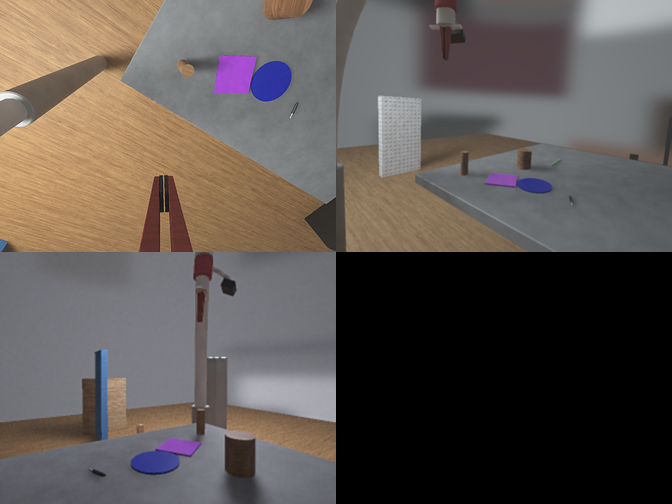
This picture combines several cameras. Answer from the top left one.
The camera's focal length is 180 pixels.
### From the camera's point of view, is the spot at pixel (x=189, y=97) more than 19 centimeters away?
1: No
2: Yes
2

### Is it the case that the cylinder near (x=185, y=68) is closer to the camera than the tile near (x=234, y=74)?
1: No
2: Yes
2

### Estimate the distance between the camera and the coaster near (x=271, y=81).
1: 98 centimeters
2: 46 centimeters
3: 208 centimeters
2

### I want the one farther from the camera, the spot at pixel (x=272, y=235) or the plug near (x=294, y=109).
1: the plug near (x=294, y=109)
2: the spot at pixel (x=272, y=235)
2

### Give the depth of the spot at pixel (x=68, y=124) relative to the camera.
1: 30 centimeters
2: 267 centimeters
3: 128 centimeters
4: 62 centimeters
3

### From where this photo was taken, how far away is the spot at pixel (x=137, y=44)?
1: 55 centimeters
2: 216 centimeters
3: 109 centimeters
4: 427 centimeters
3

